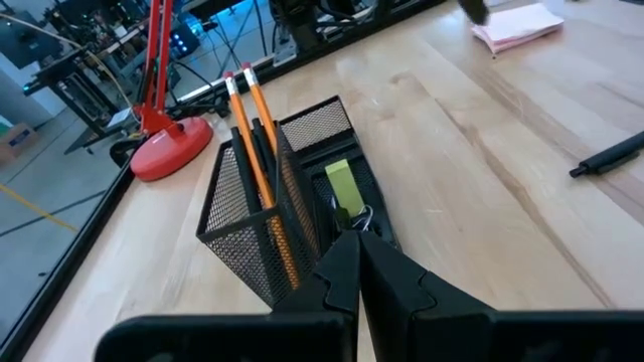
Where along the depth axis is pixel 52,315, counting from the camera?
A: 66.7 cm
B: 36.3 cm
C: 122.6 cm
B
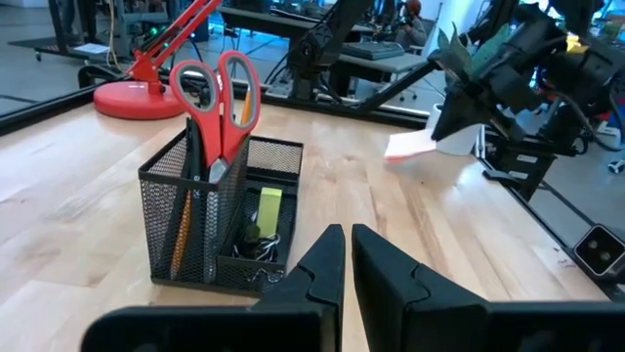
Where along the depth axis is pixel 381,107, counting from the camera?
A: 25.9 cm
B: 43.3 cm
C: 72.1 cm
D: 120.3 cm
C
